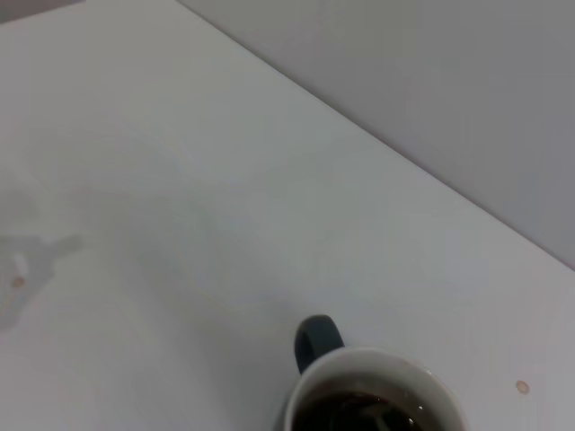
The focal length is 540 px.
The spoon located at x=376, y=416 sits 274 millimeters from the camera.
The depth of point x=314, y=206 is 432 millimeters.
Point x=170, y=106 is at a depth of 505 millimeters.
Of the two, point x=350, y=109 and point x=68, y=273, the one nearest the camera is point x=68, y=273.
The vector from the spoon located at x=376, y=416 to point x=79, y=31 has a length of 502 millimeters.
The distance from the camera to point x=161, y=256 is 385 millimeters.
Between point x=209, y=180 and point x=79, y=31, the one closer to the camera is point x=209, y=180.
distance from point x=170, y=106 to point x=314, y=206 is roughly 177 millimeters
